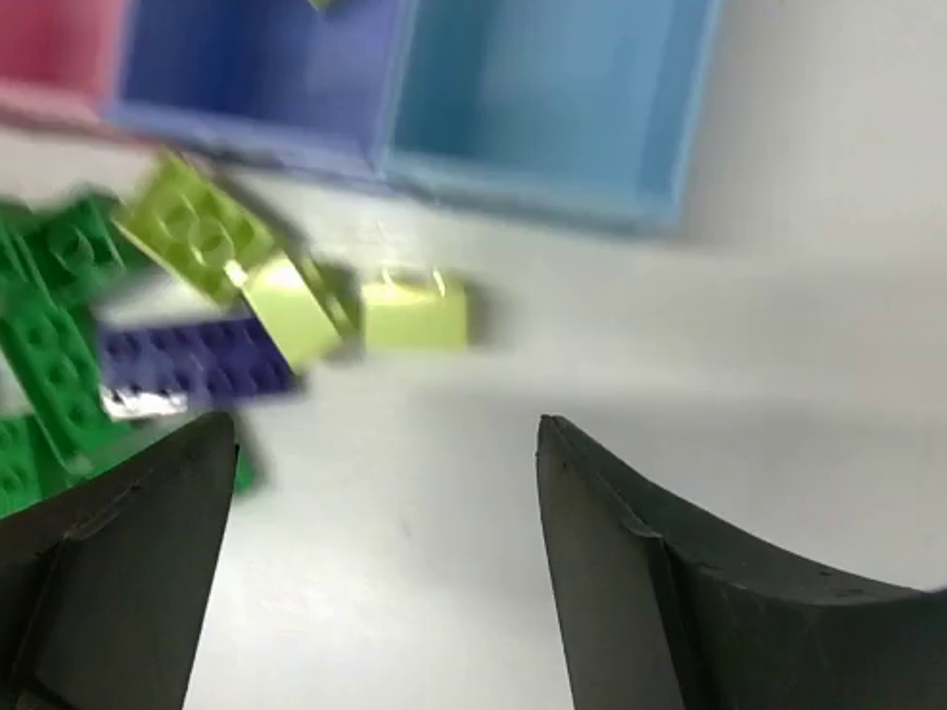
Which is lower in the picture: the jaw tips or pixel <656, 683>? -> pixel <656, 683>
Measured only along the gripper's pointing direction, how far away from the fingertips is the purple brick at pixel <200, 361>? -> 7.6cm
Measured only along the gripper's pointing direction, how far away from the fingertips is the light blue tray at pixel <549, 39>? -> 15.1cm
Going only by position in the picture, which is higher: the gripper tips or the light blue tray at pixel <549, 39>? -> the light blue tray at pixel <549, 39>
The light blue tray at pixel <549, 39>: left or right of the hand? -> right
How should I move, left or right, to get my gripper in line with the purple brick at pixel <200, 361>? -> left
